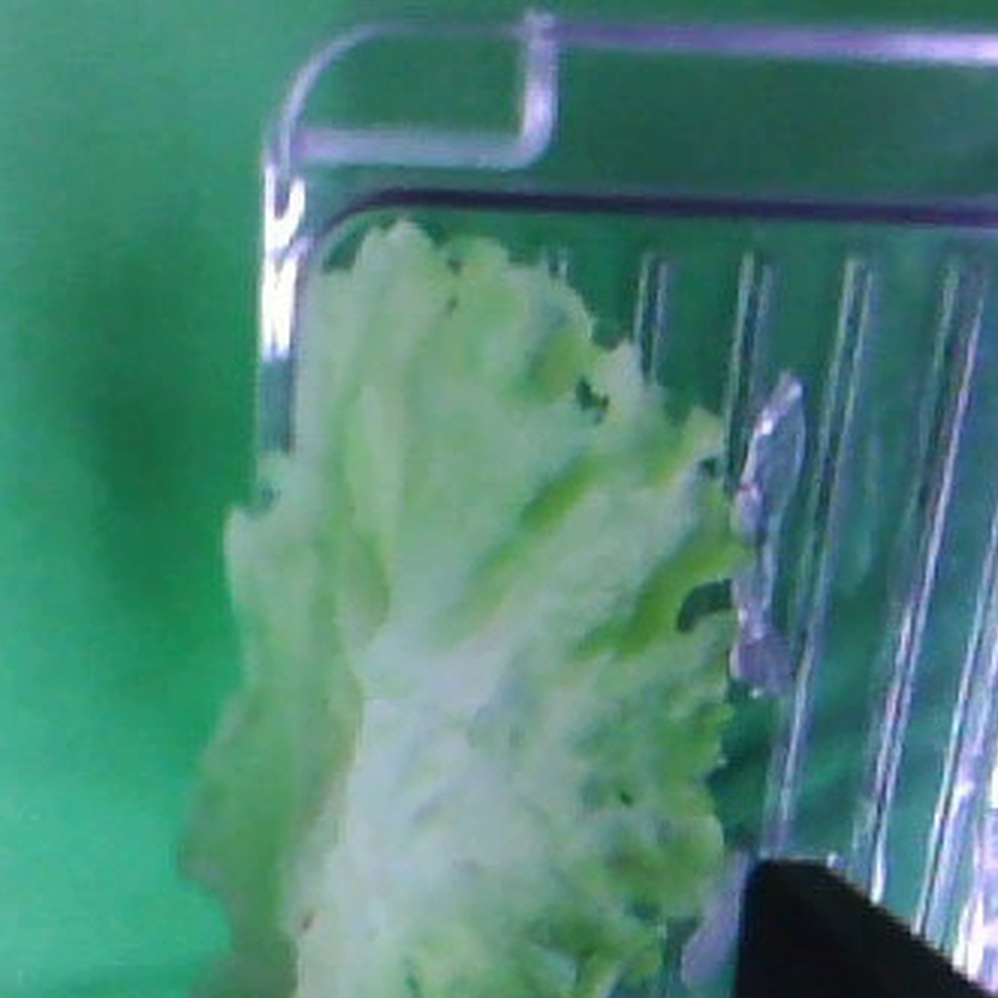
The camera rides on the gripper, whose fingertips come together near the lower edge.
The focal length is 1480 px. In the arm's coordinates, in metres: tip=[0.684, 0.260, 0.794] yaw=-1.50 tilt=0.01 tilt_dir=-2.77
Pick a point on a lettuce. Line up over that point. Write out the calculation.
Lettuce: pixel (453, 824)
Going straight down, the gripper lands at: (341, 727)
Error right in the picture: about 0.014 m
Error up in the picture: about -0.015 m
Picture right, in the arm's axes = (cos(yaw), sin(yaw)) = (cos(-1.50), sin(-1.50)) = (0.071, -0.997)
Picture up, in the arm's axes = (-sin(yaw), cos(yaw)) = (0.997, 0.071)
Move = error right * picture right + error up * picture up = 0.014 * (0.071, -0.997) + (-0.015) * (0.997, 0.071) = (-0.014, -0.015) m
New position = tip + move = (0.684, 0.260) + (-0.014, -0.015) = (0.670, 0.245) m
Distance to move = sqrt((-0.014)^2 + (-0.015)^2) = 0.021 m
Lined up before the move (within 0.02 m)? 0.021 >= 0.02, so no
